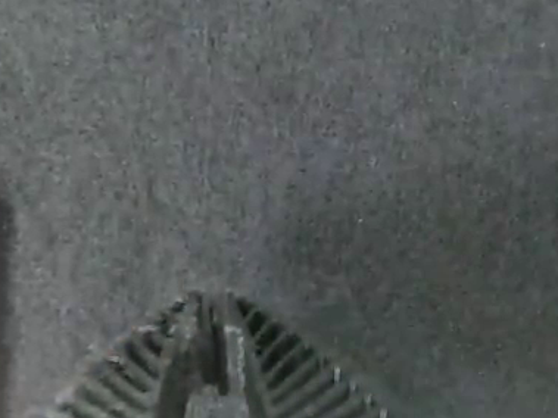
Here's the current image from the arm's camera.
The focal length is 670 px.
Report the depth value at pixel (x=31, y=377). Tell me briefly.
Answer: The estimated depth of pixel (x=31, y=377) from the camera is 15.2 cm.
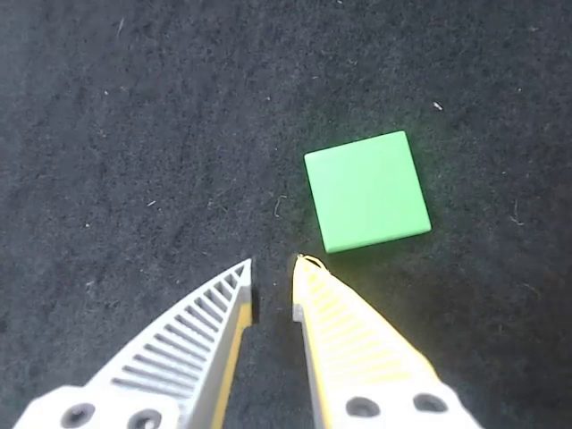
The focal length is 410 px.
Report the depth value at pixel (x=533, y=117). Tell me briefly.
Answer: The estimated depth of pixel (x=533, y=117) from the camera is 14.0 cm.
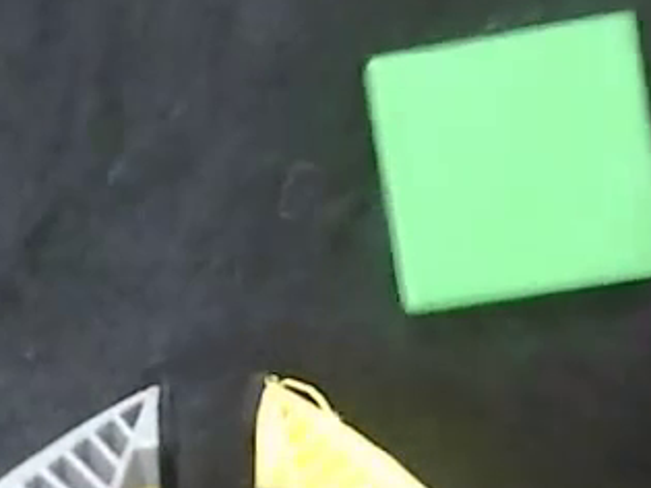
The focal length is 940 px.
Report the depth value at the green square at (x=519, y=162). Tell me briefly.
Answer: The estimated depth of the green square at (x=519, y=162) from the camera is 12.9 cm.
